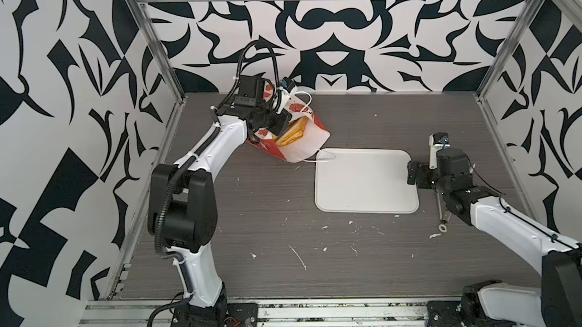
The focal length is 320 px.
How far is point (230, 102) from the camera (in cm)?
74.4
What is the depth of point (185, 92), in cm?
127.9
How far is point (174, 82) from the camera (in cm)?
119.8
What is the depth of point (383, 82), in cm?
125.3
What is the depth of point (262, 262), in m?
0.85
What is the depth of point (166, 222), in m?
0.51
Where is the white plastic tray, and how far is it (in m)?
(374, 182), 0.981 m
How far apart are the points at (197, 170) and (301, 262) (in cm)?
46.1
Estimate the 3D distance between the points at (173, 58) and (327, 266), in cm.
87.2
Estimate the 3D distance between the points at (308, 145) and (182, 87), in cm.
57.8
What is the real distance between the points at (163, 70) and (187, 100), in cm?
13.6
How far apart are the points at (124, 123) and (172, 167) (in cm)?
55.2
